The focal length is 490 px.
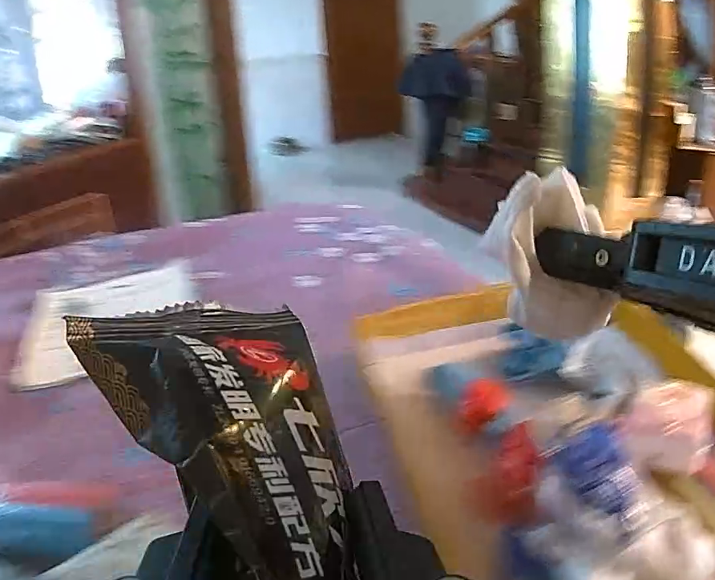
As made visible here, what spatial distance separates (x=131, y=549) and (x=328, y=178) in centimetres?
366.0

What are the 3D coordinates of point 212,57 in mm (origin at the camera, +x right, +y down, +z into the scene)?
(-366, -645, 1194)

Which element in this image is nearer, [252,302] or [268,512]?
[268,512]

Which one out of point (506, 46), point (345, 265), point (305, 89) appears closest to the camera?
point (345, 265)

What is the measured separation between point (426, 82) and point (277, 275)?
8.988ft

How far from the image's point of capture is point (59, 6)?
37.84 inches

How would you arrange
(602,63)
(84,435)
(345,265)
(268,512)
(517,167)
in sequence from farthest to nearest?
(517,167), (602,63), (345,265), (84,435), (268,512)

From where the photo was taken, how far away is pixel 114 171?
1.06 metres

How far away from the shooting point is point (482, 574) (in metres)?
0.21

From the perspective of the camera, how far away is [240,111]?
122.5cm

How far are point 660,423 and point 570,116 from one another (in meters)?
2.03

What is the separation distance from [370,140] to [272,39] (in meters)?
1.43

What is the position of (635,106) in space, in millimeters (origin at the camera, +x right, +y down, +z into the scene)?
(1165, -796, 1724)

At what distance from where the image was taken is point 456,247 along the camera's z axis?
8.269 ft

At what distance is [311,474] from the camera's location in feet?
0.32

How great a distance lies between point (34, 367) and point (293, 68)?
4.54m

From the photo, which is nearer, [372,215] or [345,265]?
[345,265]

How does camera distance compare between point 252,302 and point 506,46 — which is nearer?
point 252,302

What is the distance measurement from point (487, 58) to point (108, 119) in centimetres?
292.7

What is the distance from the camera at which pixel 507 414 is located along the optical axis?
11.34 inches

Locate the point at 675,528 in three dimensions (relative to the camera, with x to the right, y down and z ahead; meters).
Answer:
(0.166, 0.109, 0.189)

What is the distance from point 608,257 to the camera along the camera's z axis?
0.481 ft

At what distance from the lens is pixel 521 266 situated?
0.550 feet
